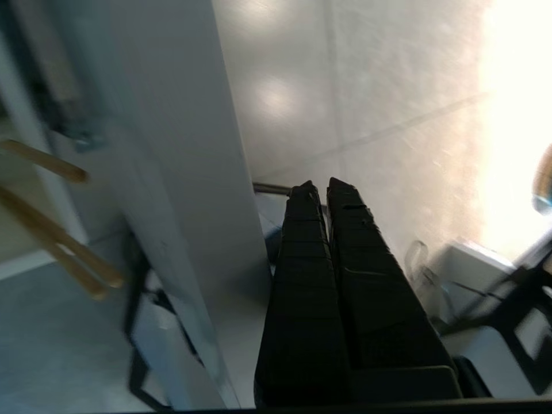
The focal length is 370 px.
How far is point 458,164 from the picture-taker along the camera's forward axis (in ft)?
4.654

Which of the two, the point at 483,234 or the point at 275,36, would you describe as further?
the point at 483,234

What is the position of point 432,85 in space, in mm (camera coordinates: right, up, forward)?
(501, 389, 1178)

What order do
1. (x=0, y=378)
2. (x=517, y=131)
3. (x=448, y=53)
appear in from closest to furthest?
(x=0, y=378), (x=448, y=53), (x=517, y=131)

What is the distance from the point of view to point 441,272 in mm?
1673

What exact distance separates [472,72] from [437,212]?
531mm

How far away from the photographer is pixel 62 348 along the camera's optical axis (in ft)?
2.829

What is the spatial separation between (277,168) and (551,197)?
5.101 ft

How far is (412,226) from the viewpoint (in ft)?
4.651

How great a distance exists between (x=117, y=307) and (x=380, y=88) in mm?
906

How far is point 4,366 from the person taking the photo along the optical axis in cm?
80.6

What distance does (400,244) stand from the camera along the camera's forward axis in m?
1.417

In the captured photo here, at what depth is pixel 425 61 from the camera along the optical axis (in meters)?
1.123

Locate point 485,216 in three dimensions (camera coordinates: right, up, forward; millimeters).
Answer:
(974, -44, 1697)

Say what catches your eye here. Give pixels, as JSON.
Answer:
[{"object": "chopsticks", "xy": [56, 241]}]

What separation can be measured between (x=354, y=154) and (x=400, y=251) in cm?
52.2

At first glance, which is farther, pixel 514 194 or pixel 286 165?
pixel 514 194

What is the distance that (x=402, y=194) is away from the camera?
130.9cm
